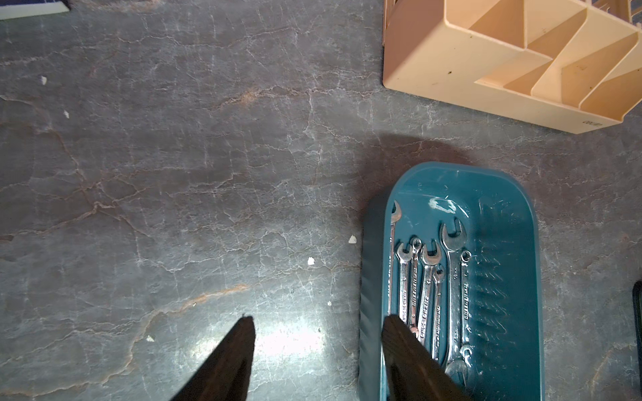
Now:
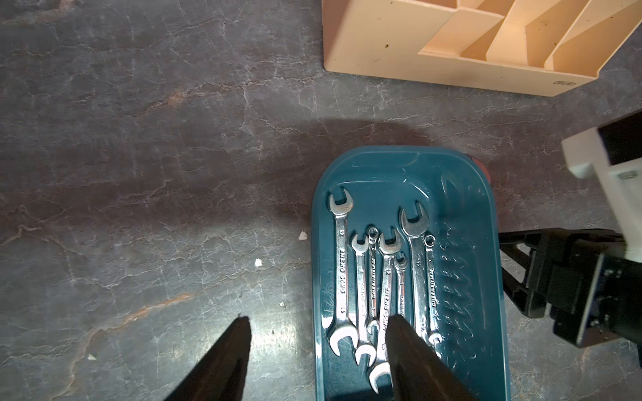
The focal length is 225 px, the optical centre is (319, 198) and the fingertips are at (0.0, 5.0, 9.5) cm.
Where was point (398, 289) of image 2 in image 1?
[435, 300]
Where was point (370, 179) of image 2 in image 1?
[417, 192]
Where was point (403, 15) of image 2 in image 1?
[476, 49]
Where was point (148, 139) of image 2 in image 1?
[221, 132]
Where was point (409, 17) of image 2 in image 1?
[481, 51]
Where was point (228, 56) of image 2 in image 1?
[298, 64]
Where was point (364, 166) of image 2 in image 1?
[419, 180]
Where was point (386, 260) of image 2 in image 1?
[427, 270]
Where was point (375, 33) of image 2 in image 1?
[445, 60]
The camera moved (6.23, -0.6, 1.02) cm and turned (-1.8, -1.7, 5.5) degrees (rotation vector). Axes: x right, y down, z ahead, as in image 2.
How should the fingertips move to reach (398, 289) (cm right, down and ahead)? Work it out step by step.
Match in image 1: (435, 300)
Lens distortion: small
With the camera's turn undone = (435, 300) rotated by (1.8, 1.7, -5.5) degrees = (451, 281)
Disparity in x = 451 − 398 = 53 px
Pixels from centre = 451 − 319 = 132 px
Depth = (focal length × move right − pixels from centre × move ahead) / disparity = (225 × 6.23 − 132 × 1.02) / 53 = (1401.75 − 134.64) / 53 = 1267.11 / 53 = 23.9 cm
Right of the camera ≈ 8.3 cm
Down from the camera ≈ 9.0 cm
From the fingertips = (right, down, depth) − fingertips = (8.3, 9.0, 23.9) − (0.0, 5.0, 9.5) = (8.3, 4.0, 14.4) cm
If I closed now, would that point be between the fingertips? no
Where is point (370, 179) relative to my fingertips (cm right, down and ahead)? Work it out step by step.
Match in image 1: (417, 192)
Lens distortion: small
With the camera's turn undone = (417, 192) rotated by (1.8, 1.7, -5.5) degrees = (424, 175)
Disparity in x = 424 − 370 = 54 px
Pixels from centre = 424 − 319 = 105 px
Depth = (focal length × move right − pixels from centre × move ahead) / disparity = (225 × 6.23 − 105 × 1.02) / 54 = (1401.75 − 107.1) / 54 = 1294.65 / 54 = 24.0 cm
Right of the camera = (x − centre x) × depth / focal length = (370 − 319) × 24.0 / 225 = 5.4 cm
Down from the camera = (y − centre y) × depth / focal length = (179 − 198) × 24.0 / 225 = -2.0 cm
From the fingertips = (right, down, depth) − fingertips = (5.4, -2.0, 24.0) − (0.0, 5.0, 9.5) = (5.4, -7.0, 14.5) cm
If I closed now, would that point be between the fingertips? no
